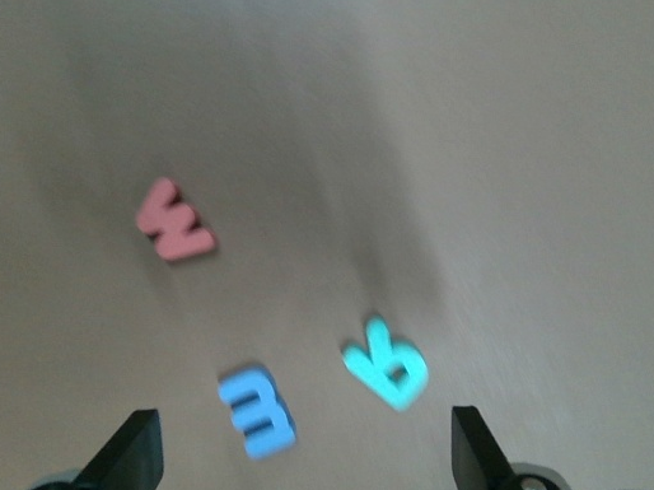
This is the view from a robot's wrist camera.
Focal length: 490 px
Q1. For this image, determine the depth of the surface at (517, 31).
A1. 207 millimetres.

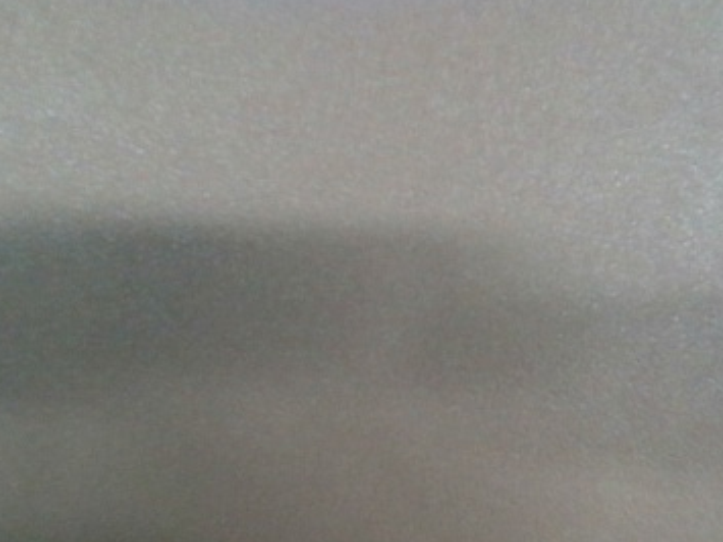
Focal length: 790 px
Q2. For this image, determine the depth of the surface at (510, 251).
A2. 136 millimetres.

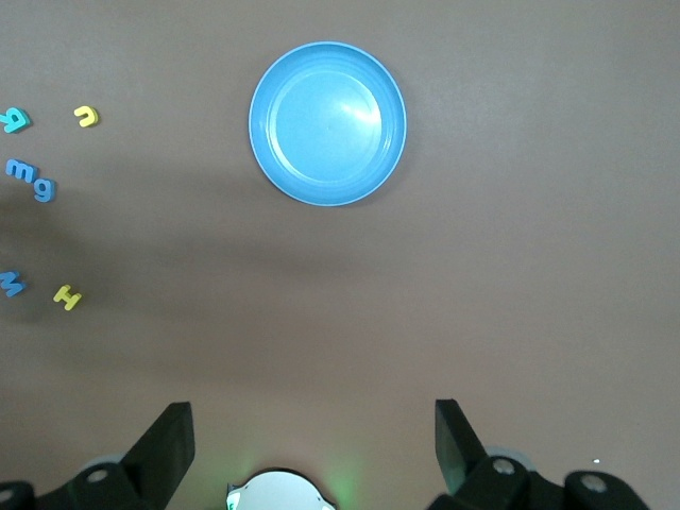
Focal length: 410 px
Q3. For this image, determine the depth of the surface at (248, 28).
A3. 507 millimetres.

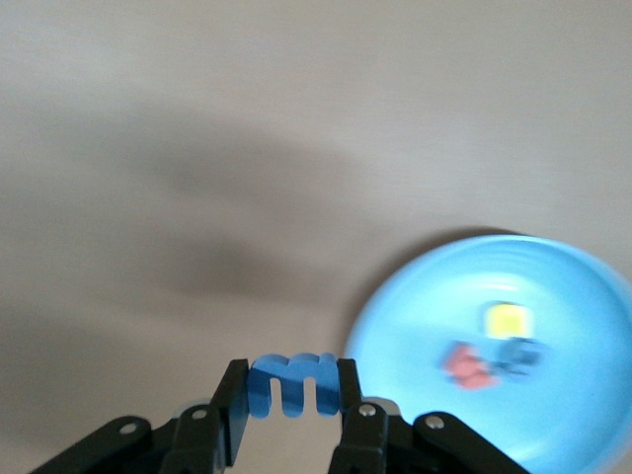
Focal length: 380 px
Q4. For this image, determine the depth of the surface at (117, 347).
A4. 283 millimetres.

